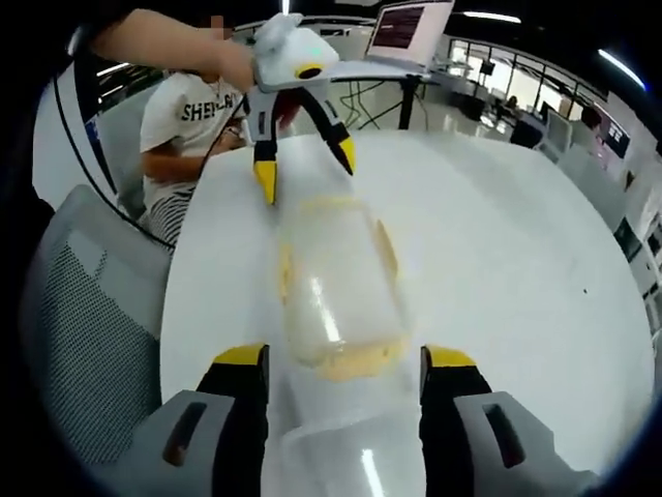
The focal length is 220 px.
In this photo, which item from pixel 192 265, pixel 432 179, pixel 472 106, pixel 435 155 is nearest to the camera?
pixel 192 265

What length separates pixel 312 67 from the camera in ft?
0.470

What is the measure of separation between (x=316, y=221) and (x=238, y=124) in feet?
2.117

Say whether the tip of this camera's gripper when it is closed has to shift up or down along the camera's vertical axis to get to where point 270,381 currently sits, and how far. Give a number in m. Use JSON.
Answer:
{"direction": "down", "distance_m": 0.049}

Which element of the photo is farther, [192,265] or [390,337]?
[192,265]

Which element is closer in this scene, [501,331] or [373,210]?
[501,331]

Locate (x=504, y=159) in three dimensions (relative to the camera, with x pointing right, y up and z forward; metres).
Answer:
(0.442, 0.247, 0.425)

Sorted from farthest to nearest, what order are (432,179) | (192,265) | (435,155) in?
(435,155), (432,179), (192,265)

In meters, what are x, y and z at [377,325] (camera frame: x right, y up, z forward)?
(0.033, -0.063, 0.181)

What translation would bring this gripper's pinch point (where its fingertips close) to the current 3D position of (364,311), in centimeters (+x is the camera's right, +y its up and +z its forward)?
(1.1, 0.3, 6.2)

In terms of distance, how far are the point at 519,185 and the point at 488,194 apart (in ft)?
0.490

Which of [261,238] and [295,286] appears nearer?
[295,286]

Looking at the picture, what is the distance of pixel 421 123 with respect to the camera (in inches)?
94.92

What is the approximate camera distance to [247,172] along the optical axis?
33.4 centimetres

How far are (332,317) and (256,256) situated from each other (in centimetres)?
10.7

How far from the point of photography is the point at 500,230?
257 mm

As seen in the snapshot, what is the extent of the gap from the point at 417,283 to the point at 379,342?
72 millimetres

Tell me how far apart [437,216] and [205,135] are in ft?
2.170

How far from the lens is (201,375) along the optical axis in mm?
146

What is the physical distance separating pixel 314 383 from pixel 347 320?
2.41 inches

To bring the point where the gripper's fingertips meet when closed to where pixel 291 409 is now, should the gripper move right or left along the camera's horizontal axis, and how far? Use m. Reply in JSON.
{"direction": "left", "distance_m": 0.049}

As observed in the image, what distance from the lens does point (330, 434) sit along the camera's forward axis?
0.124 metres

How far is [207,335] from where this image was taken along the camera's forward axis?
0.170m

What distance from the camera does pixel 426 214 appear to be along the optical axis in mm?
268

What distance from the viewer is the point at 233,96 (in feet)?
1.743

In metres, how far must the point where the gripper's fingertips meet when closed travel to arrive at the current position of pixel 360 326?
0.053

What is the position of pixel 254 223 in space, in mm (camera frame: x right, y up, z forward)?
(-105, 36, 258)
